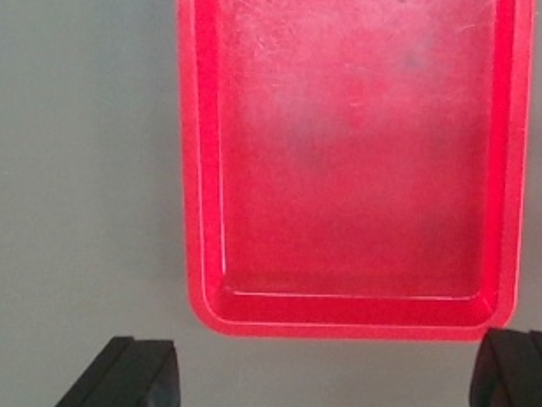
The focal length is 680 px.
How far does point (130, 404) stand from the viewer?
0.554 feet

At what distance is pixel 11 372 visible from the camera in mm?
659

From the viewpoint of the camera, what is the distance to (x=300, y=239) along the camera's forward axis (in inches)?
22.65

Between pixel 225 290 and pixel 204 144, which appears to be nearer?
pixel 204 144

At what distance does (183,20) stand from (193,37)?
0.049ft

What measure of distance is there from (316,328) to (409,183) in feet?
0.46

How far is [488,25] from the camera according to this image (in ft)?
1.64

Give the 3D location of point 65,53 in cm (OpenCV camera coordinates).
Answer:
(-16.3, -12.2, 56.5)

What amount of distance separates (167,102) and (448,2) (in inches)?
9.39

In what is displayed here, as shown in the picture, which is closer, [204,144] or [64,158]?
[204,144]

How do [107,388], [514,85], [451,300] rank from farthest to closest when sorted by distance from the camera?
[451,300] → [514,85] → [107,388]

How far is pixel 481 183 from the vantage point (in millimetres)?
536

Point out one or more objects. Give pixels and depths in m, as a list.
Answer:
- red tray [188,130]: 0.537 m

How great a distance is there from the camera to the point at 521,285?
0.56 metres

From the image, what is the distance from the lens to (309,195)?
22.15 inches

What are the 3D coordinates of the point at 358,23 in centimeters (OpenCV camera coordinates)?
(6.8, -14.0, 51.7)

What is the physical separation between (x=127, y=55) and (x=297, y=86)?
0.14 m

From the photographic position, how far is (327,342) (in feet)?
1.97
